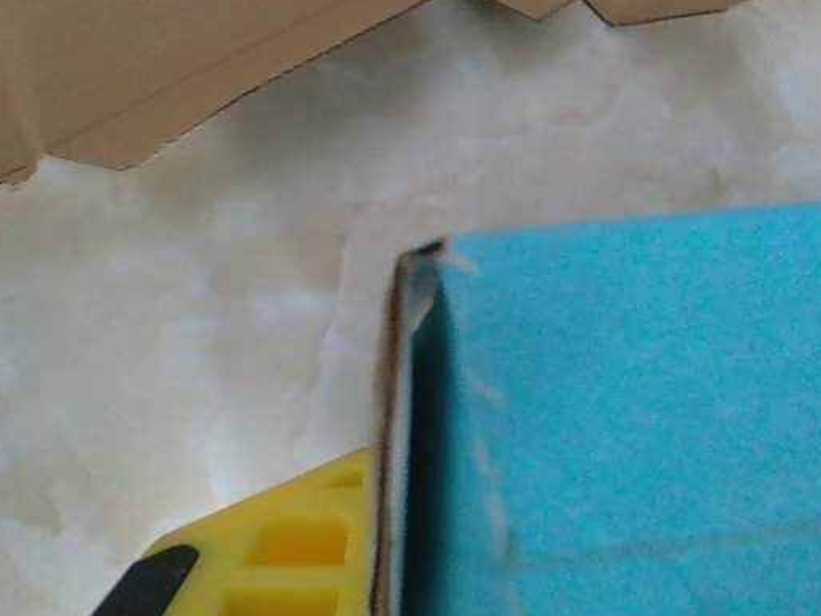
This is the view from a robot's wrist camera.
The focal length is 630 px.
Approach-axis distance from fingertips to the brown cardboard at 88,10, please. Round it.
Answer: 15cm
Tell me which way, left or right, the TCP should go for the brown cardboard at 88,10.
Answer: left
